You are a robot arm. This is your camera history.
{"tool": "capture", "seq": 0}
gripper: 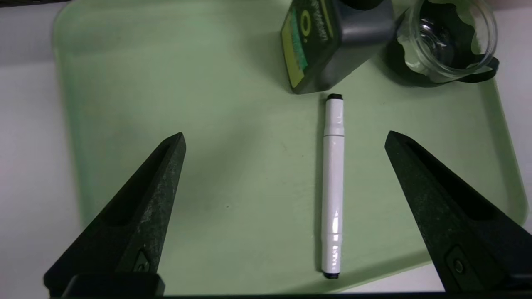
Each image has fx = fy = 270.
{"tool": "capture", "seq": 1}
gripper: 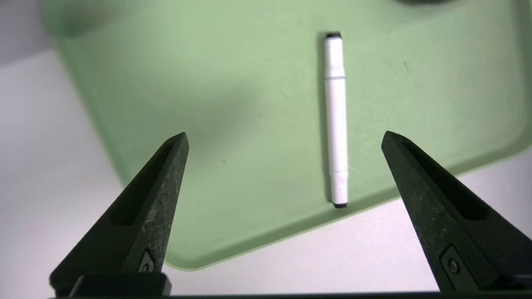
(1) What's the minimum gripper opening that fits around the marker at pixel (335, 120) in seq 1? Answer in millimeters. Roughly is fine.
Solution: 17 mm
